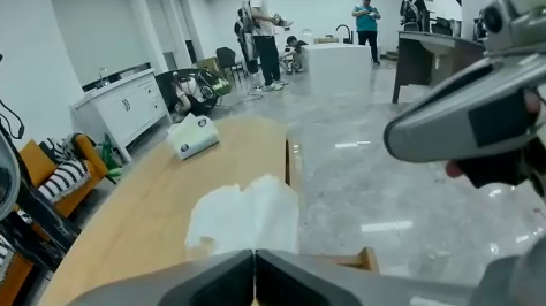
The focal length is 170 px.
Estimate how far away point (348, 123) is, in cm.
129.5
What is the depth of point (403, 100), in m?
1.466
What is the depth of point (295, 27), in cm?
371.2
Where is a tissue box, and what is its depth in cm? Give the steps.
Location: (195, 138)
Edge pixels: (171, 144), (214, 123)
Span in pixels = sqrt((214 - 171)^2 + (144 - 123)^2) = 48 px
Physical span: about 13.5 cm
Depth = focal length * physical span / span in pixels = 170 * 13.5 / 48 = 47.8 cm
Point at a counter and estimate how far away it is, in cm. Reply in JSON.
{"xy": [348, 60], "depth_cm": 162.2}
